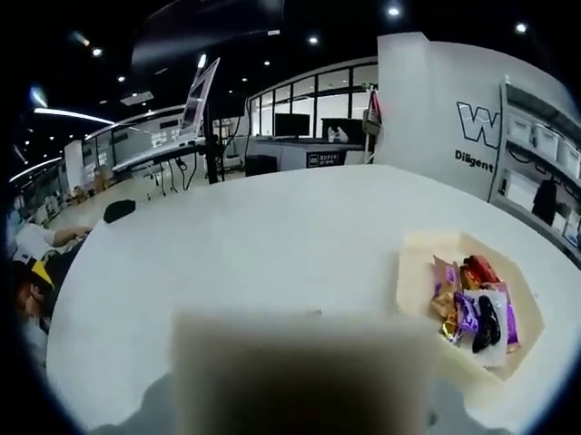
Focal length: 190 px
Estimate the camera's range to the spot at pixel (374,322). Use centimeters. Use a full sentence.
The spot at pixel (374,322) lies at roughly 13.7 centimeters from the camera.
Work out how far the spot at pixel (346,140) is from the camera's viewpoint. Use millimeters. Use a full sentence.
From where the picture was taken, the spot at pixel (346,140) is about 2085 millimeters away.
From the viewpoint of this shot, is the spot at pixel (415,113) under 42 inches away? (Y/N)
N
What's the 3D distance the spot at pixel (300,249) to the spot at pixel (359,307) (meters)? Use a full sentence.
Taking depth into account, the spot at pixel (300,249) and the spot at pixel (359,307) are 0.102 meters apart.
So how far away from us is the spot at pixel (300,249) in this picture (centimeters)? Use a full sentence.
The depth of the spot at pixel (300,249) is 22.8 centimeters.
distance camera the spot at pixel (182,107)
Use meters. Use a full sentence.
From the viewpoint of this photo, the spot at pixel (182,107) is 4.200 meters away.
